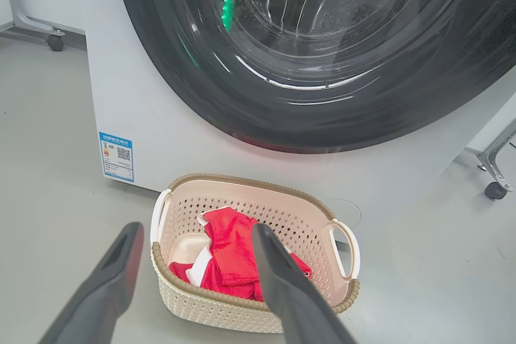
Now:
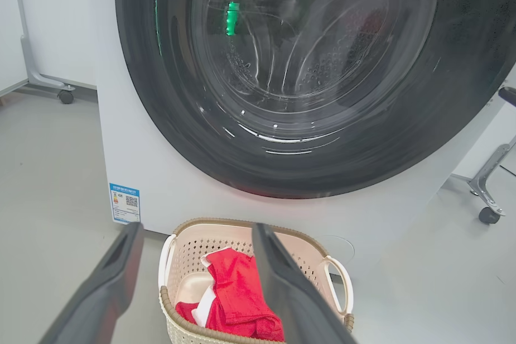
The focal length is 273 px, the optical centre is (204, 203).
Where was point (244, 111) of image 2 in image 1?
[253, 48]
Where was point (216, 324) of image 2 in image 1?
[211, 284]
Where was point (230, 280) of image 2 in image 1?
[227, 241]
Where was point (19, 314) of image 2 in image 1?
[1, 269]
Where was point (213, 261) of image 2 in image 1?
[211, 220]
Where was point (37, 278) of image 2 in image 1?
[20, 232]
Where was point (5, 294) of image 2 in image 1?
out of view
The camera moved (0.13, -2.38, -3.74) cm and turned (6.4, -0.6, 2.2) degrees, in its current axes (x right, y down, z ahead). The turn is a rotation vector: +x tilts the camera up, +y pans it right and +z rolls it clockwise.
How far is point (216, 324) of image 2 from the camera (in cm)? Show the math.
In image 1: (211, 284)
Lens distortion: small
With the camera's turn undone = (211, 284) rotated by (-6.4, 0.6, -2.2) degrees = (218, 318)
Shift in y = 318 - 324 = -6 px, too small to triangulate
Estimated depth ≈ 38.4 cm
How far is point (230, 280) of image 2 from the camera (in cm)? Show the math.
In image 1: (227, 241)
Lens distortion: small
With the camera's turn undone = (227, 241) rotated by (-6.4, 0.6, -2.2) degrees = (232, 272)
Shift in y = 272 - 280 = -8 px, too small to triangulate
Estimated depth ≈ 42.0 cm
